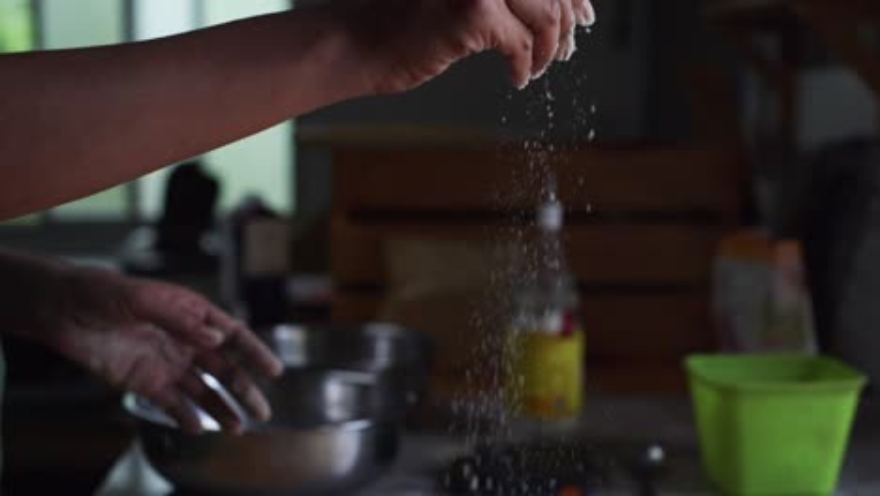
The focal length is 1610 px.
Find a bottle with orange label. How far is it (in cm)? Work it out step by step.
Location: (548, 329)
Edges: (548, 419), (551, 198)
Span in the image = sqrt((551 - 548)^2 + (419 - 198)^2) = 221 px
Real span ≈ 26.3 cm
Distance = focal length * real span / span in the image = 1610 * 26.3 / 221 = 191.6 cm
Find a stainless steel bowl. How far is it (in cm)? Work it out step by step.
Location: (361, 356)
Edges: (264, 329), (427, 376)
Span in the image = sqrt((427 - 264)^2 + (376 - 329)^2) = 170 px
Real span ≈ 21.1 cm
Distance = focal length * real span / span in the image = 1610 * 21.1 / 170 = 199.8 cm
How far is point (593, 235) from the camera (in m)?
2.400
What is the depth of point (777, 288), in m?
1.922
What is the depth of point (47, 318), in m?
1.623
